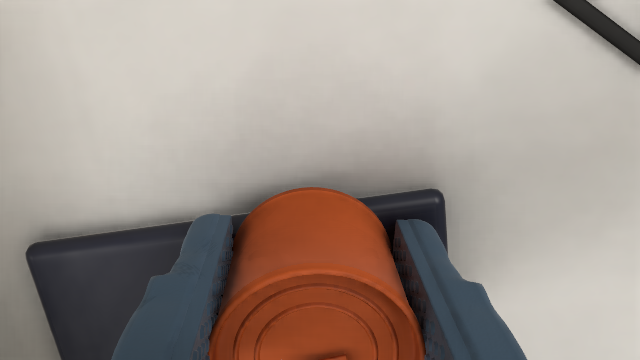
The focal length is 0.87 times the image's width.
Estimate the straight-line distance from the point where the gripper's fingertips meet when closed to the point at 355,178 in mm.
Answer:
23

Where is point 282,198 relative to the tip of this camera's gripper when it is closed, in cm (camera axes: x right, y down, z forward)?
(-0.9, -1.3, -0.8)

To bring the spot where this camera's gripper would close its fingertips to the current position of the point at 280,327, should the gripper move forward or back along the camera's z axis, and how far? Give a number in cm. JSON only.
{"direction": "back", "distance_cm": 4.2}

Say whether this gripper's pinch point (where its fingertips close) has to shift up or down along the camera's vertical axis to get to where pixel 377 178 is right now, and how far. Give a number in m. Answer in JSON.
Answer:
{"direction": "up", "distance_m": 0.019}

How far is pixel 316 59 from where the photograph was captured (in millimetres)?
159

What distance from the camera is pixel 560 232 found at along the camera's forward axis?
180 millimetres

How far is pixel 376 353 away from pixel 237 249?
4.8cm

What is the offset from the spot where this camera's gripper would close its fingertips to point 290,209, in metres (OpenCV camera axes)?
(-0.006, -0.011, -0.017)

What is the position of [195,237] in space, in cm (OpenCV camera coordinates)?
(-3.3, 1.5, 14.7)

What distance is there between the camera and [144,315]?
0.11 metres

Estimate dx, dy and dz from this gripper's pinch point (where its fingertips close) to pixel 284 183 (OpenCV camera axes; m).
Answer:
(-0.009, -0.018, 0.004)

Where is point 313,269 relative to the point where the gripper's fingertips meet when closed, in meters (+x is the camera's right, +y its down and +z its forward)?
(0.001, 0.000, -0.051)

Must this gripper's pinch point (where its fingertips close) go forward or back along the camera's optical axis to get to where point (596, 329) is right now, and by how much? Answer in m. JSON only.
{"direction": "forward", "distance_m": 0.026}

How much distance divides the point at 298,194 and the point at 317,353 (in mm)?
48

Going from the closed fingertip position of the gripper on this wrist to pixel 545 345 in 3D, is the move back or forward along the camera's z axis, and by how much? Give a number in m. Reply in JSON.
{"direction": "forward", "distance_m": 0.028}

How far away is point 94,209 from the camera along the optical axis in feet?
0.56

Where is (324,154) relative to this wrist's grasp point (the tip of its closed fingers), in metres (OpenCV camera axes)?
(0.003, -0.026, 0.001)

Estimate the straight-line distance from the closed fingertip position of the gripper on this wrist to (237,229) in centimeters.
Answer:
2.3

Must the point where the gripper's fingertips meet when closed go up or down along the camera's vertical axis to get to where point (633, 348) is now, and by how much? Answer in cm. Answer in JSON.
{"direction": "down", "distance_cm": 4.1}

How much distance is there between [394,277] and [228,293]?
40 mm
